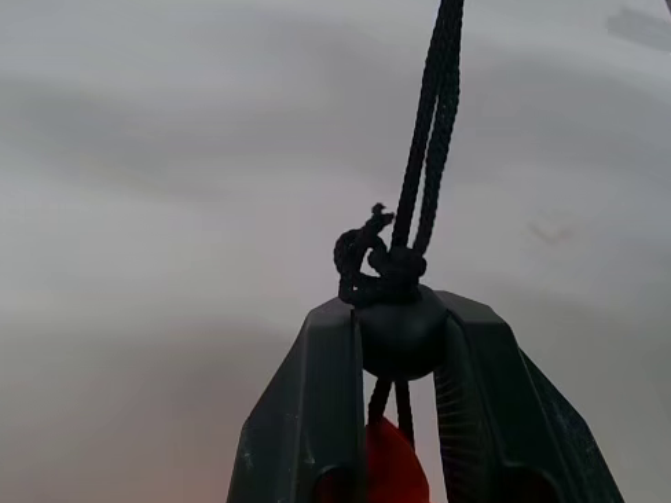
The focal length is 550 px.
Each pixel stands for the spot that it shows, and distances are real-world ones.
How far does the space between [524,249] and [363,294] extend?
121 millimetres

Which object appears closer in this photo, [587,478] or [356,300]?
[587,478]

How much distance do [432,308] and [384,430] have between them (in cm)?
2.7

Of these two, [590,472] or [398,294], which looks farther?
[398,294]

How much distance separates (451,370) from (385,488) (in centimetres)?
2.7

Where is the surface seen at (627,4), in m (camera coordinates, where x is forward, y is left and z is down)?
(0.393, -0.212, -0.180)

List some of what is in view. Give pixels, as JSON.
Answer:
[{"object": "black cord stopper", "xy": [399, 329]}]

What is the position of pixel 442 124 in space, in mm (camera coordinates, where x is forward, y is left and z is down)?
(95, -19, -22)

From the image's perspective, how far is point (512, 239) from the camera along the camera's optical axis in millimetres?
196

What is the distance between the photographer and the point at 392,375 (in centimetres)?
8.8

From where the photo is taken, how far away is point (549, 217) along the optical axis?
0.209 metres

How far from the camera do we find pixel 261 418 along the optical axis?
68mm

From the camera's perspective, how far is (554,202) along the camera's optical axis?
0.216m

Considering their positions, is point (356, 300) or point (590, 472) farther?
point (356, 300)

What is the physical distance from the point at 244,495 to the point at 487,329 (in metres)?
0.042

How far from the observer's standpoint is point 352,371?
0.072 m

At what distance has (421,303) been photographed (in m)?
0.090

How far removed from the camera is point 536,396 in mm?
69
